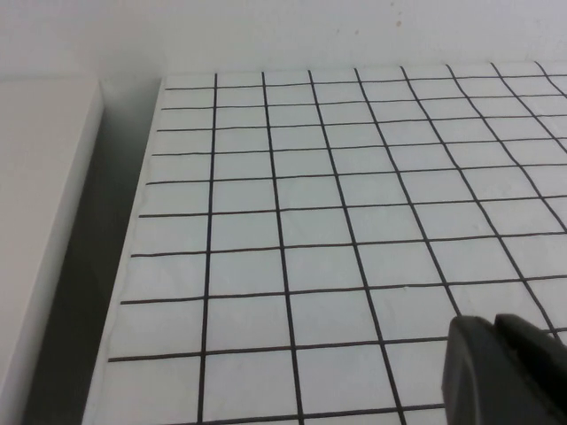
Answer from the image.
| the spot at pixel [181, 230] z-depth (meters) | 0.407 |
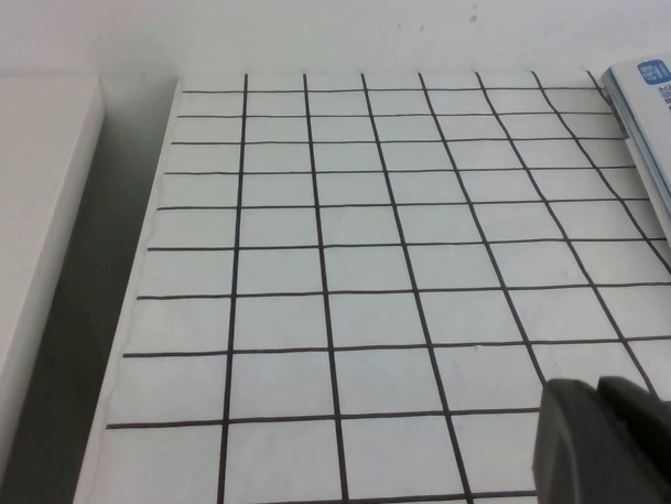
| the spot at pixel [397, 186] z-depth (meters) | 0.478 |
